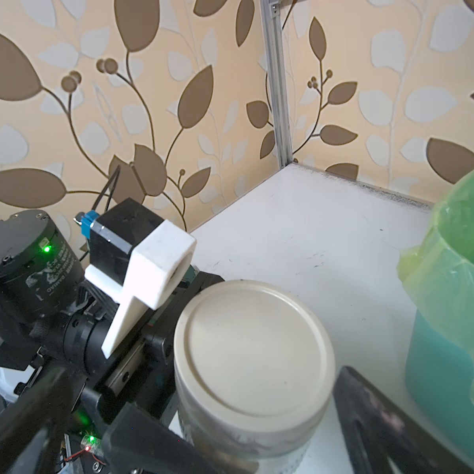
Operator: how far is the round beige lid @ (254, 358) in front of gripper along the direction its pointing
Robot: 2.7 cm or so.
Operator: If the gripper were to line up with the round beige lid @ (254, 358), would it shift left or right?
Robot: Looks like right.
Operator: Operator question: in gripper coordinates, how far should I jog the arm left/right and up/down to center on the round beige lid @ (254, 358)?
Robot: It's 2.6 cm to the right and 2.0 cm down.
